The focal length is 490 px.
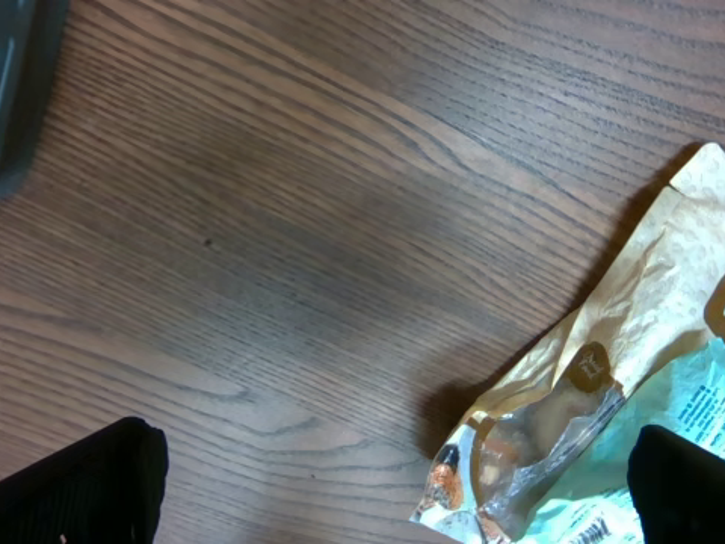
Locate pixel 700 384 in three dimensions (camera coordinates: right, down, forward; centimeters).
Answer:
(13.8, 4.6, 19.0)

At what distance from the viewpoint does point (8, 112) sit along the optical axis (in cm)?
20.2

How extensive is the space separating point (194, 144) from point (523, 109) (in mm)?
149

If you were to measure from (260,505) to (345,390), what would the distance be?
3.49 inches

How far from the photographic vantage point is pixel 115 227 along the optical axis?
0.24m

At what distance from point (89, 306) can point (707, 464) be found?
26.0cm

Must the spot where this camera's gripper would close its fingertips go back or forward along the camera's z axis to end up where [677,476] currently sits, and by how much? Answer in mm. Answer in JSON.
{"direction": "back", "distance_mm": 18}

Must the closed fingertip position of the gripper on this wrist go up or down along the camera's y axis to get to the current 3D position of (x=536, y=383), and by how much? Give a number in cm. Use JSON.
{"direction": "down", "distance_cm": 2.1}

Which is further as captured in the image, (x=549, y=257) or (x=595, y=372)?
(x=549, y=257)

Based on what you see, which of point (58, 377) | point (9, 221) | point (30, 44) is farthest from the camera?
point (58, 377)

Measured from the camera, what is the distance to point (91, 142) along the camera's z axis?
0.748 ft

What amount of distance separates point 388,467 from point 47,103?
242mm

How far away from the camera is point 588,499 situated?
0.20m

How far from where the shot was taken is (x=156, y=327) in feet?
0.83

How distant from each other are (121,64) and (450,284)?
0.18 metres

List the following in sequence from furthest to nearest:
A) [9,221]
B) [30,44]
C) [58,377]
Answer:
[58,377] > [9,221] > [30,44]

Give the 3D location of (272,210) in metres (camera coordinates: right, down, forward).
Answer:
(-0.042, -0.029, 0.232)

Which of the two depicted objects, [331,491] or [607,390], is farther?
[331,491]

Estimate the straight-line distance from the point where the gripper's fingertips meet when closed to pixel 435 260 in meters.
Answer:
0.15

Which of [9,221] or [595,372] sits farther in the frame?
[9,221]

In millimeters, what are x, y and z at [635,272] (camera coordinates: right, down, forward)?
(120, 0, 208)

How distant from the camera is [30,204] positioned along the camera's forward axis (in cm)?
23.8

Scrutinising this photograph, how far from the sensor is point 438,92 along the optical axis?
21.4 centimetres

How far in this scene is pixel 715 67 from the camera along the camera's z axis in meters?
0.20

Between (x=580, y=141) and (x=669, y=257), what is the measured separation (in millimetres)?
64

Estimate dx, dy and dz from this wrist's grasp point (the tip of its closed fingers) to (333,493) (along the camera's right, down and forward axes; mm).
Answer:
(-21, 90, 180)

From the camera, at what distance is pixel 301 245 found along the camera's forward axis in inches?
9.30
